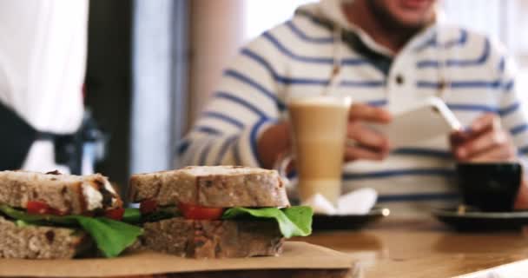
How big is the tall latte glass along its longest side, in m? About 0.13 metres
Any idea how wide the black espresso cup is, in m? About 0.08 metres
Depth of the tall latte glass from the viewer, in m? About 1.42 metres
